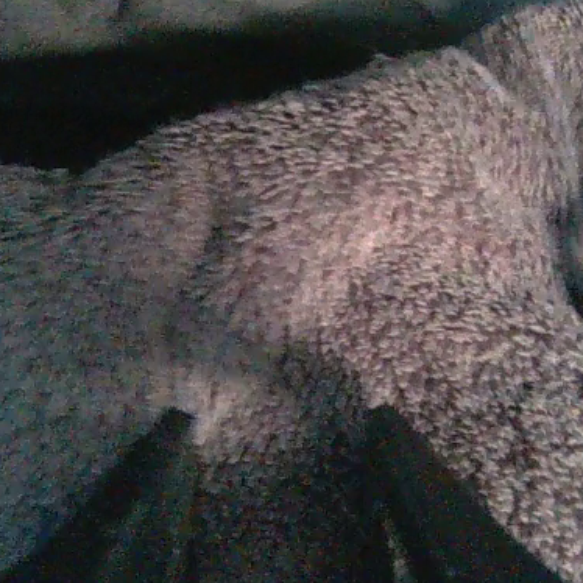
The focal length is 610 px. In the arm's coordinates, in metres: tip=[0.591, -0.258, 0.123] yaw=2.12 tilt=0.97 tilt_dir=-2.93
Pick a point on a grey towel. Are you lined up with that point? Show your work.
Grey towel: pixel (398, 247)
Where the gripper would land if lowered straight down: (279, 442)
Error right in the image ≈ 0.021 m
Error up in the image ≈ 0.034 m
Image right, in the arm's axes = (cos(yaw), sin(yaw)) = (cos(2.12), sin(2.12)) = (-0.522, 0.853)
Image up, in the arm's axes = (-sin(yaw), cos(yaw)) = (-0.853, -0.522)
Move = error right × image right + error up × image up = 0.021 × (-0.522, 0.853) + 0.034 × (-0.853, -0.522) = (-0.040, 0.000) m
New position = tip + move = (0.591, -0.258) + (-0.040, 0.000) = (0.551, -0.258) m
Length of the move = √((-0.040)² + 0.000²) = 0.040 m
Lined up (within 0.02 m)? 0.040 ≥ 0.02, so no
